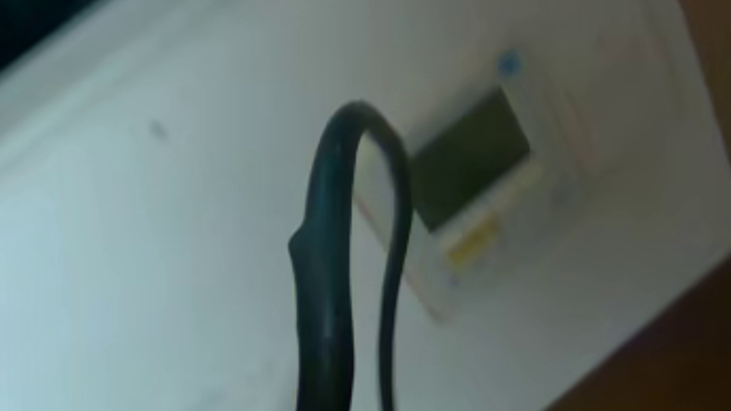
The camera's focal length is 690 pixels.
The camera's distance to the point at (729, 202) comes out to 53.2 centimeters.
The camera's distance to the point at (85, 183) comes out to 34.3 centimeters.
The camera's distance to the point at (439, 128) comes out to 41.0 centimeters.
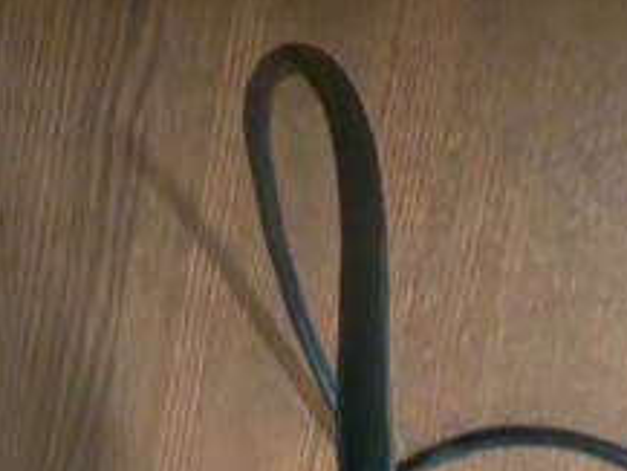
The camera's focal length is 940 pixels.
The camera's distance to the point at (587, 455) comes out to 27.4 centimeters.
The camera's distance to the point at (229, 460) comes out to 31.6 centimeters.
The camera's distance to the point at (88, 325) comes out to 33.3 centimeters.
